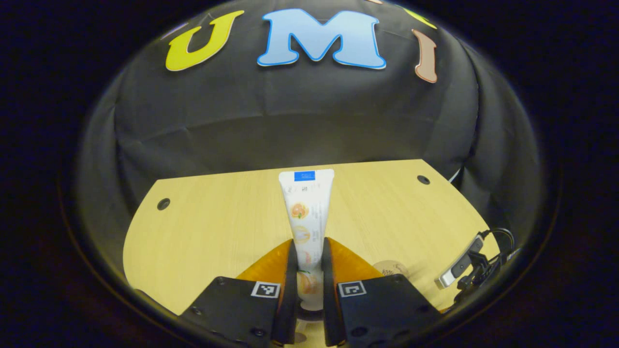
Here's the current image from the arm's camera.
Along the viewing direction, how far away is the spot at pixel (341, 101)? 42.6 centimetres from the camera.
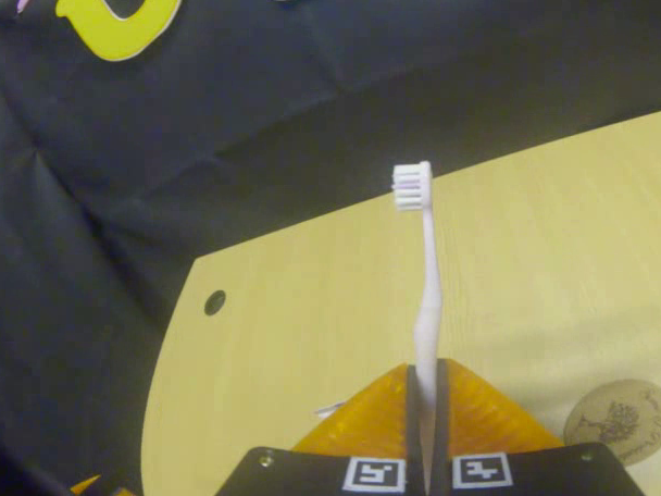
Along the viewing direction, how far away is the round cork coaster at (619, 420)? 17.2 centimetres from the camera.
